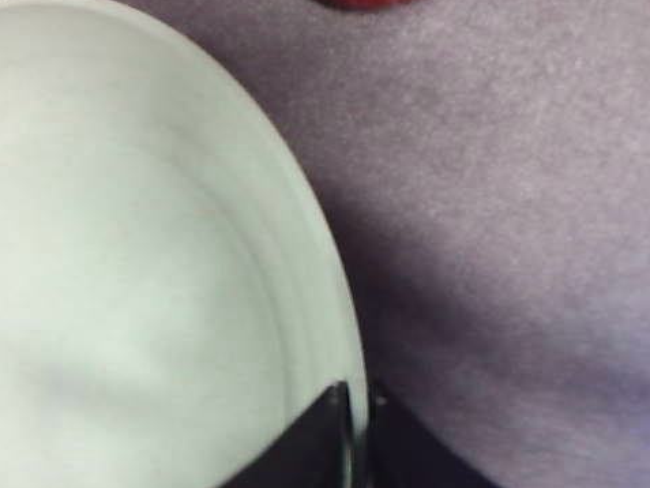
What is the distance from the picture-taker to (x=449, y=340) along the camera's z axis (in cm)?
17.1

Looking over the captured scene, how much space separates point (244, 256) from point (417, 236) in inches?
1.95

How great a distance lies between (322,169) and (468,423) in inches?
3.33

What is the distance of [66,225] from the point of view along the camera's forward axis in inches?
7.15

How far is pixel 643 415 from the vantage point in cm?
15.8

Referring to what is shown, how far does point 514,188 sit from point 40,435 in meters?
0.155

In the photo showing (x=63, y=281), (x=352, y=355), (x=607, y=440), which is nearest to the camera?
(x=352, y=355)

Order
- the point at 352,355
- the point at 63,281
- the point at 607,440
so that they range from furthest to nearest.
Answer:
the point at 63,281, the point at 607,440, the point at 352,355

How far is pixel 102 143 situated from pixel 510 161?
11.3cm

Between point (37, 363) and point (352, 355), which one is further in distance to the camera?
point (37, 363)

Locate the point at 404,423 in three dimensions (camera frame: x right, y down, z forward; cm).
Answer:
(1.4, 3.1, 10.6)

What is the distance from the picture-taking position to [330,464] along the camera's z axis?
3.86 inches

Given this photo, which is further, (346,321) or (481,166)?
(481,166)

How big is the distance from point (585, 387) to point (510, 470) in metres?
0.030

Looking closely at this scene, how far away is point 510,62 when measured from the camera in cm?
18.0

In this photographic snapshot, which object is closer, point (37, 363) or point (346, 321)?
point (346, 321)

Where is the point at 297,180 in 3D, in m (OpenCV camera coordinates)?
(-0.006, -0.015, 0.148)

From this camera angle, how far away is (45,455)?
7.23 inches

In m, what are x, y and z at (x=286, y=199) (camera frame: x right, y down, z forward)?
(-0.009, -0.011, 0.151)

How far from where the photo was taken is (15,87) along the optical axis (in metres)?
0.174

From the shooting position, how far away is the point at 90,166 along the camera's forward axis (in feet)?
0.581

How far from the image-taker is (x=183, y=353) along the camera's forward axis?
0.173 m

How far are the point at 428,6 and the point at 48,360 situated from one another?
0.154 m
